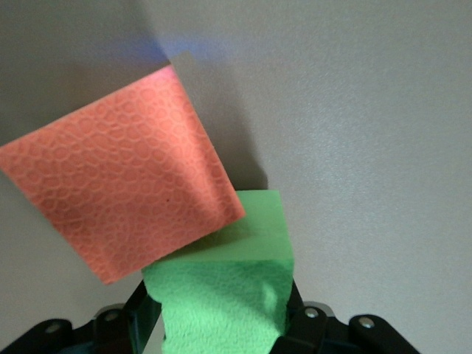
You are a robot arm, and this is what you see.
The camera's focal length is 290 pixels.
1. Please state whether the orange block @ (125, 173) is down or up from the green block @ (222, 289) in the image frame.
up
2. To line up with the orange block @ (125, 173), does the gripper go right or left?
left
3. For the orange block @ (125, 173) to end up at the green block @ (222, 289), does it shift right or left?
right
